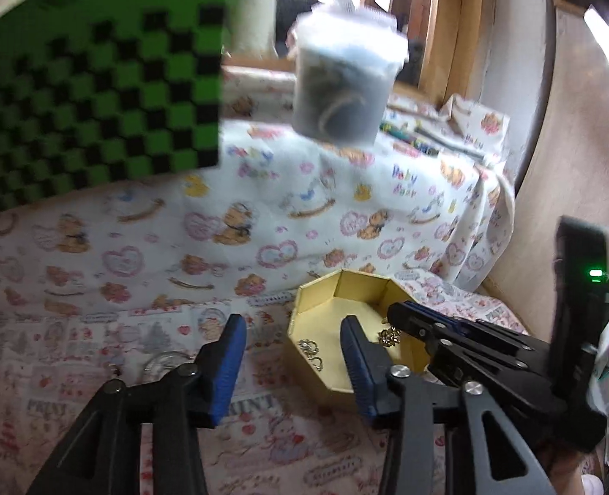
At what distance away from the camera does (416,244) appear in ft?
0.960

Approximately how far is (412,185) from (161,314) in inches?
10.19

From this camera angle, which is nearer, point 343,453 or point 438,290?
point 343,453

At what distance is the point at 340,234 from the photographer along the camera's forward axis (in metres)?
0.238

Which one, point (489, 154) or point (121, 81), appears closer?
point (121, 81)

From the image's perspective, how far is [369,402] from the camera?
0.066 m

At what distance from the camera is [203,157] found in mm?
128

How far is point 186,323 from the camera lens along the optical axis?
0.682ft

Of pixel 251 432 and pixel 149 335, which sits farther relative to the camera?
pixel 149 335

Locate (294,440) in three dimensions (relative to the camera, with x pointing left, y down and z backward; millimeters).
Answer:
(5, 136, -146)

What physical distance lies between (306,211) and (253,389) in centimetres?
14.7

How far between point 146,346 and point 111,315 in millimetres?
54

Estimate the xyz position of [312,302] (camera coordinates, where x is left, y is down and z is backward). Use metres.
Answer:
(-0.007, 0.052, -0.239)

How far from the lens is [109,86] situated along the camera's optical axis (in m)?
0.079

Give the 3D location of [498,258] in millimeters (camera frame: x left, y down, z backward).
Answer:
(-316, 15, -334)

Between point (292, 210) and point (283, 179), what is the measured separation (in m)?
0.030

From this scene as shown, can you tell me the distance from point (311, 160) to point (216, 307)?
155mm

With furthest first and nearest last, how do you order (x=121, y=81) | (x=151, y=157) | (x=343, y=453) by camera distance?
(x=343, y=453)
(x=151, y=157)
(x=121, y=81)

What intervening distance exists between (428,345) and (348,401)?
0.069m

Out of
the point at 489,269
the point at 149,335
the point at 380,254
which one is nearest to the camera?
the point at 149,335

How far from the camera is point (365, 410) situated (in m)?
0.067

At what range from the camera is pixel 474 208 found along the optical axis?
27.2cm

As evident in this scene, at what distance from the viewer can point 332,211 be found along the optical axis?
0.717 ft
